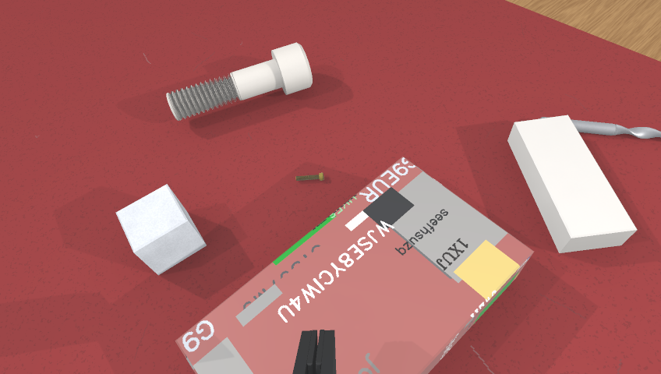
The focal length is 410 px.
The lateral correction needed for the drill bit at (613, 129) is to the right.
The lateral correction needed for the bolt at (311, 177) is to the left.
The lateral correction needed for the bolt at (246, 82) is to the left.
The lateral correction needed for the cube at (160, 230) is to the left.
The lateral correction needed for the box at (367, 285) is to the right.
The lateral correction needed for the spot at pixel (318, 63) is to the left.
For pointing at the bolt at (311, 177), the required shift in the wrist image is up.
The side offset from the fingertips to the block at (569, 185) works out to 0.121 m right.
